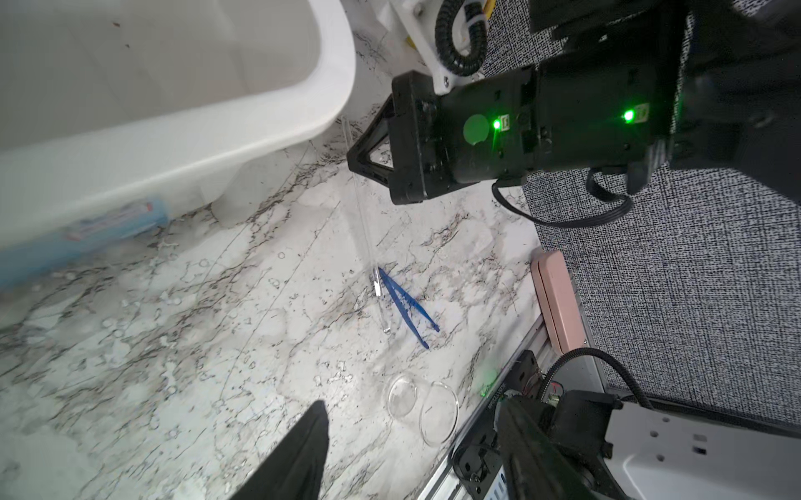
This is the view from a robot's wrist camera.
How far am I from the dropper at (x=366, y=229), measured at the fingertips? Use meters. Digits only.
0.22
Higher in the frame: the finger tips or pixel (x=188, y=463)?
the finger tips
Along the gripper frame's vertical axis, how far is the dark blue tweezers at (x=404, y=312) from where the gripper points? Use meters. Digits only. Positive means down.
0.10
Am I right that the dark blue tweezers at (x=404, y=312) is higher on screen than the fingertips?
yes
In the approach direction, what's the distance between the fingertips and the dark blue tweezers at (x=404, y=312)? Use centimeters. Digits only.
18
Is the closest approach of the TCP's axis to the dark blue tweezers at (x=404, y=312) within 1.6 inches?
no
